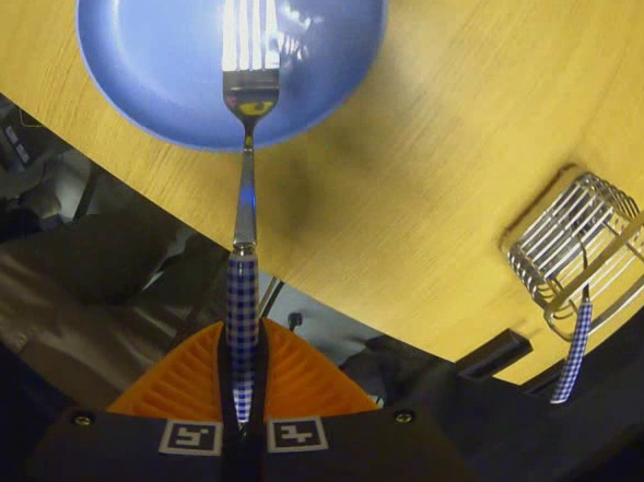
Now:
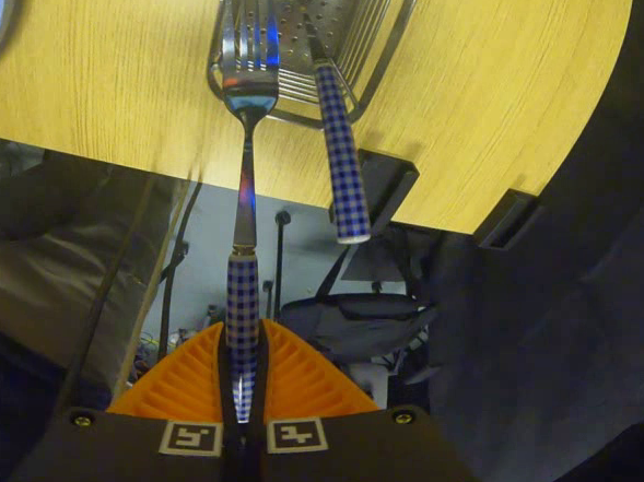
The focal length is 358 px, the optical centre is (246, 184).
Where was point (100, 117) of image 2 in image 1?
[344, 246]
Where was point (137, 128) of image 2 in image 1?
[375, 271]
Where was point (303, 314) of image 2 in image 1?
hidden
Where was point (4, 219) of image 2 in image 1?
[81, 268]
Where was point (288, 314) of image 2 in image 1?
hidden
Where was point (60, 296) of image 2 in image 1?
hidden
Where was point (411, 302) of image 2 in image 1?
hidden
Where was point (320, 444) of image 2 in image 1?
on the gripper
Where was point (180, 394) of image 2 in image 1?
on the gripper
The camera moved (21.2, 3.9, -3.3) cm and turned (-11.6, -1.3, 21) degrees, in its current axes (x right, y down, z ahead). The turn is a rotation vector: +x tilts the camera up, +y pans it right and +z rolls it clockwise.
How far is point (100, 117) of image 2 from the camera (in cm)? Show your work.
Same point in image 1: (344, 246)
Lens distortion: too large to triangulate
Estimated depth ~ 29.2 cm
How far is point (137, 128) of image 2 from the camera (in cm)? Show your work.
Same point in image 1: (375, 271)
Lens distortion: too large to triangulate
Estimated depth ~ 29.6 cm
